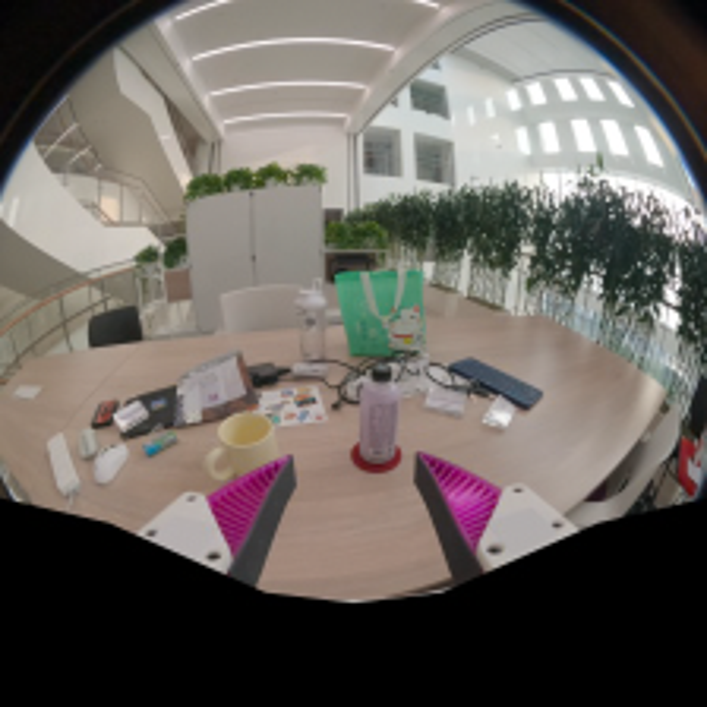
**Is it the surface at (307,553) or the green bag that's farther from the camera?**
the green bag

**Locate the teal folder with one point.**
not visible

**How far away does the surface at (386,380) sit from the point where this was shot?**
412 millimeters

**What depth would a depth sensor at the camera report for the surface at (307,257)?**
2803 millimeters

